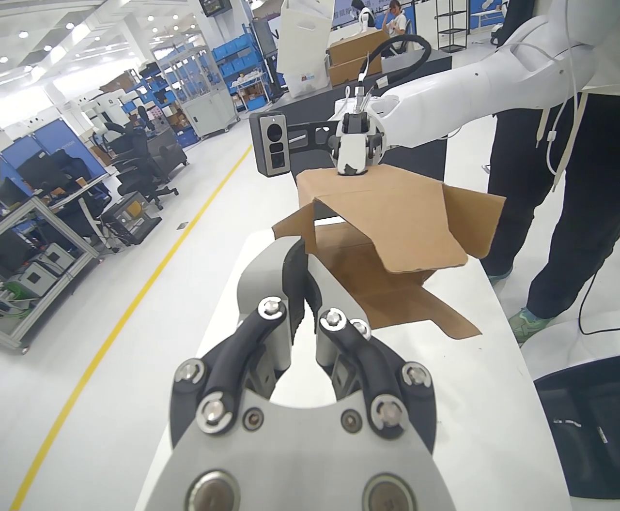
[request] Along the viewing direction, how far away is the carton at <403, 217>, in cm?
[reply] It's roughly 12 centimeters from the lens.
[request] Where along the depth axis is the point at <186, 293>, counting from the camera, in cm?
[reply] It's roughly 172 centimeters from the lens.
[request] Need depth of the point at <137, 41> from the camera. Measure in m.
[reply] Close to 5.22 meters.
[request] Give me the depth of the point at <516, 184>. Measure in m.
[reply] 0.69 meters, roughly.
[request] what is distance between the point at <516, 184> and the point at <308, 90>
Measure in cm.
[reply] Estimated: 89 centimeters.
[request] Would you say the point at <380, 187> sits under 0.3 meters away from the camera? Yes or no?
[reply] Yes
